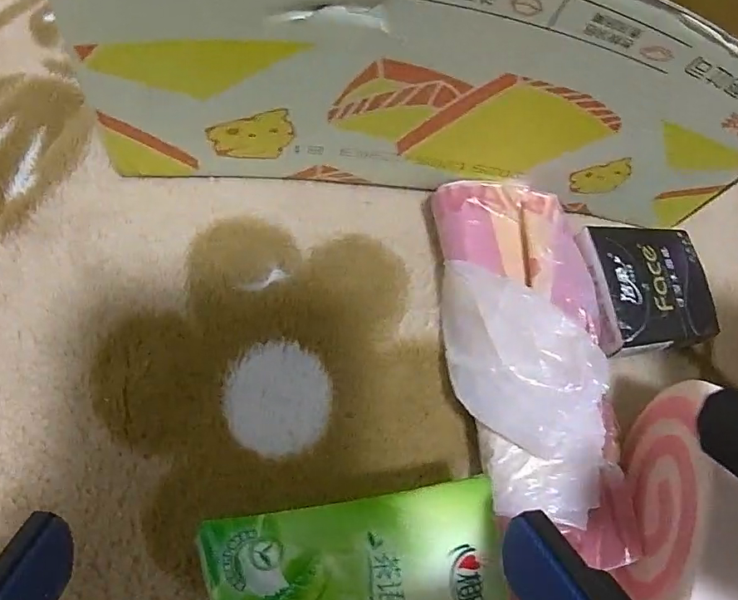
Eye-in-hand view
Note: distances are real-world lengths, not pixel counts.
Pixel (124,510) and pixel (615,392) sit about 0.173 metres from each other.
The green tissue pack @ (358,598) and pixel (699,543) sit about 0.095 metres from each other.
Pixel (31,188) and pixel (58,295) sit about 0.051 metres from each other.
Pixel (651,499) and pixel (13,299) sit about 0.216 metres from each other.
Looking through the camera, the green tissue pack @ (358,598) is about 0.101 metres away.
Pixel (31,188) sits 0.160 metres from the camera.
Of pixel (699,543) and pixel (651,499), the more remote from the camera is pixel (651,499).
